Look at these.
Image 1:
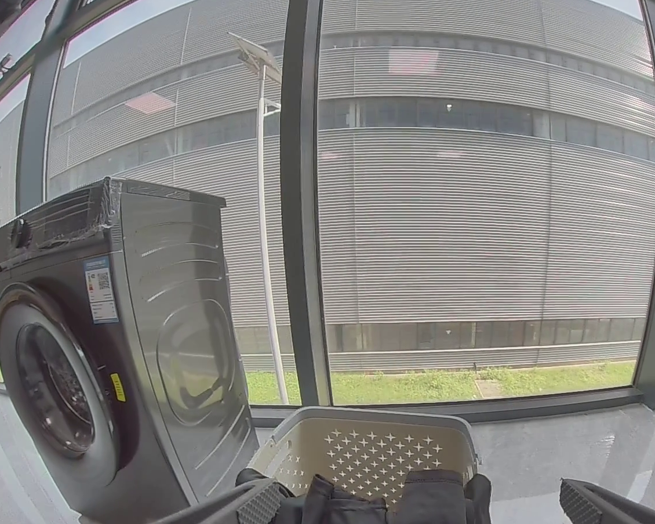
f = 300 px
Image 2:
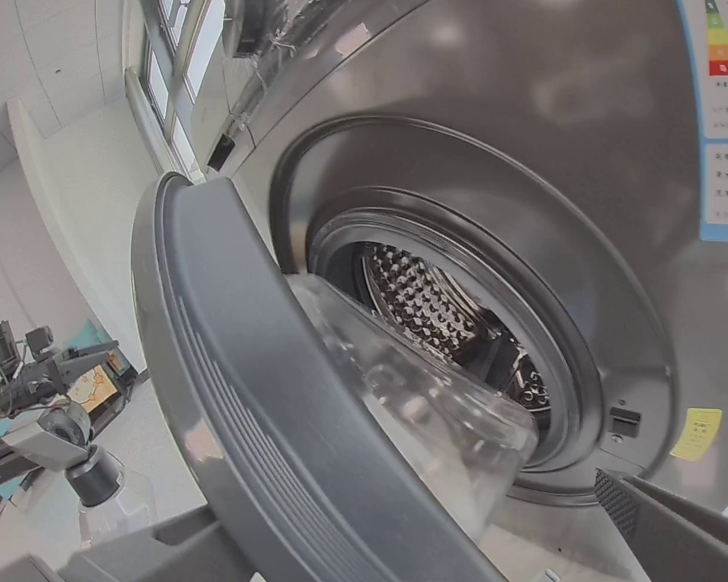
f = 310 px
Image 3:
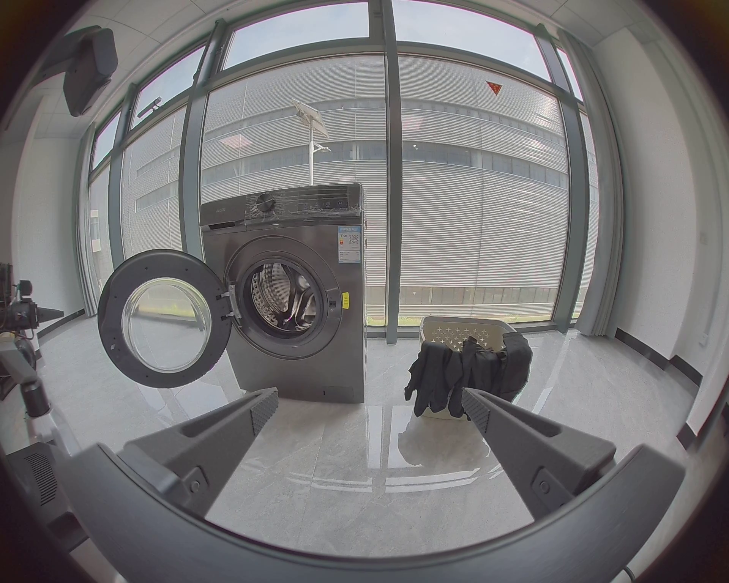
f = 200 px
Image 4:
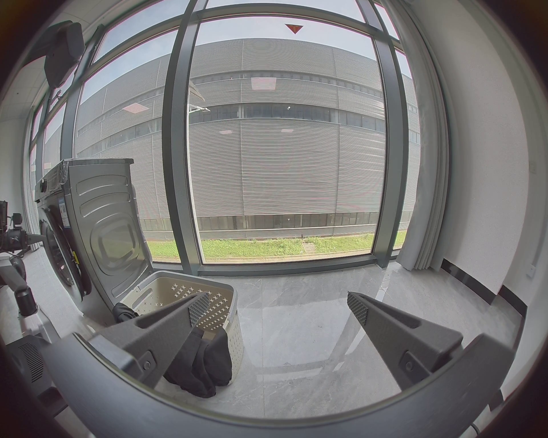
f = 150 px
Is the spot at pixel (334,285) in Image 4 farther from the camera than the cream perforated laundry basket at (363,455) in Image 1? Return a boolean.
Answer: True
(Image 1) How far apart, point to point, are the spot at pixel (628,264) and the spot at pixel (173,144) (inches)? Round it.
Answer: 74 inches
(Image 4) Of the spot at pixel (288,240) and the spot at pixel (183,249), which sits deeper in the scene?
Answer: The spot at pixel (288,240)
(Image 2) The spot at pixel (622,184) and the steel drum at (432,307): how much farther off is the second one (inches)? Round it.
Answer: 21 inches
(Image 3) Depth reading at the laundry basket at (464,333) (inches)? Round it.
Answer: 31 inches
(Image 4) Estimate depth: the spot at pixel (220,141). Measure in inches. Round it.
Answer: 32 inches
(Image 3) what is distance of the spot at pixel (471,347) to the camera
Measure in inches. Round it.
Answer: 22 inches
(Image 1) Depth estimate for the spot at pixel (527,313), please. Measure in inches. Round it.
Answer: 37 inches
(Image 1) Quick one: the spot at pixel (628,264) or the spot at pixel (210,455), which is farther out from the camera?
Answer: The spot at pixel (628,264)
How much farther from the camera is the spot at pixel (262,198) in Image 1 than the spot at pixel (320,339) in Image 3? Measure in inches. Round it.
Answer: 17 inches
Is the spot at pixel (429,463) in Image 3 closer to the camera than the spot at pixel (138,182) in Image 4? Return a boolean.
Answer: True
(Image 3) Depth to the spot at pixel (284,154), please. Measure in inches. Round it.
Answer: 42 inches
